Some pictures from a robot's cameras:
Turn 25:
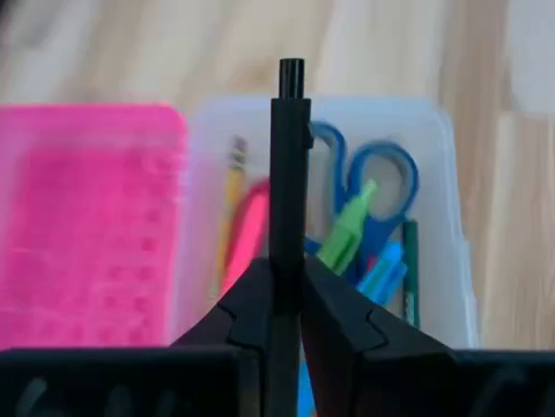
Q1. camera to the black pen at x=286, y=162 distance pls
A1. 9.4cm

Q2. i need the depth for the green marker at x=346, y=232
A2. 18.3cm

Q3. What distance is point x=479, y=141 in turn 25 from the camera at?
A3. 22.2cm

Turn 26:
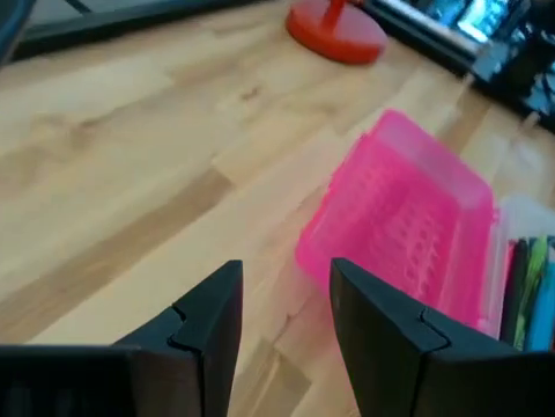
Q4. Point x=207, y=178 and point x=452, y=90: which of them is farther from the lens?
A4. point x=452, y=90

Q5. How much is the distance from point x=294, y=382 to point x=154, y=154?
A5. 20.2cm

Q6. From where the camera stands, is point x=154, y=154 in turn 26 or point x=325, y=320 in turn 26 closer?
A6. point x=325, y=320 in turn 26

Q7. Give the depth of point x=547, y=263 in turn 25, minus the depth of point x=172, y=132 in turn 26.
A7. -12.8cm

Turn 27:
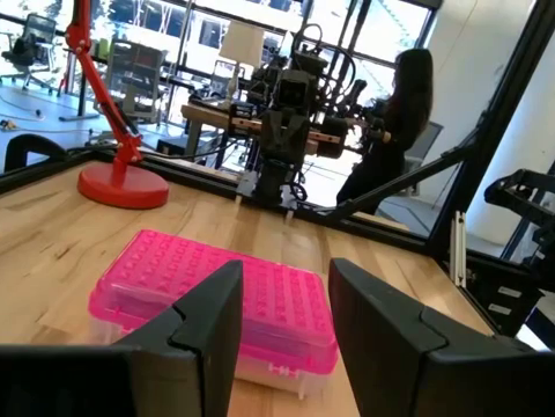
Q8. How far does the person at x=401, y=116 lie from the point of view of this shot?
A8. 147.3cm

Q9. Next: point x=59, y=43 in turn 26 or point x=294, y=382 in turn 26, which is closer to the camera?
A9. point x=294, y=382 in turn 26

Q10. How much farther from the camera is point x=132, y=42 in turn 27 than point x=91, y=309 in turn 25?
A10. 327.3cm

